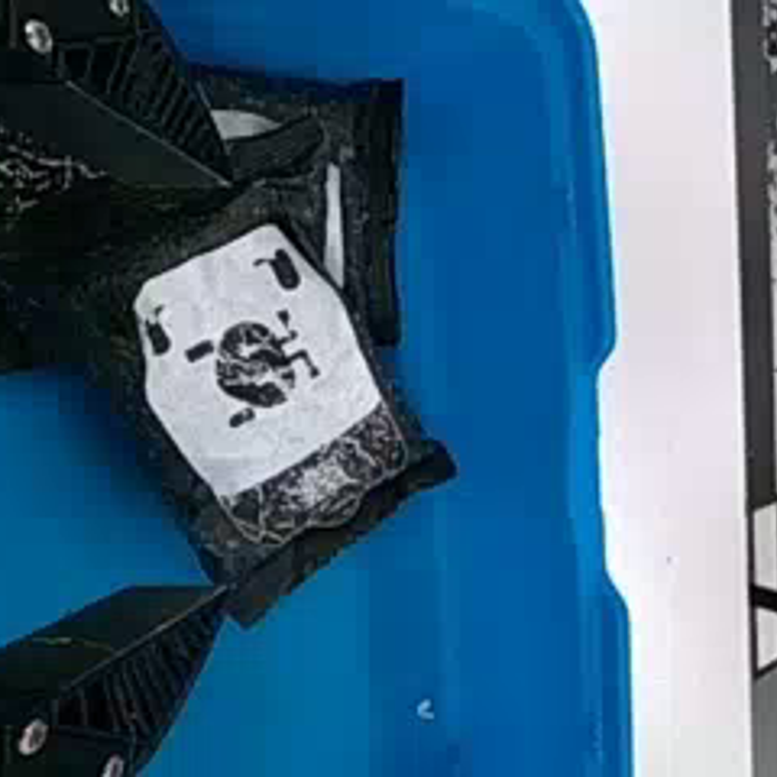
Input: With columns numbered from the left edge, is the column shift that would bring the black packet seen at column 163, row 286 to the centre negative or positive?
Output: Positive.
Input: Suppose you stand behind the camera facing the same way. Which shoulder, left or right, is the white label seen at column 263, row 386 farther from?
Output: Right.
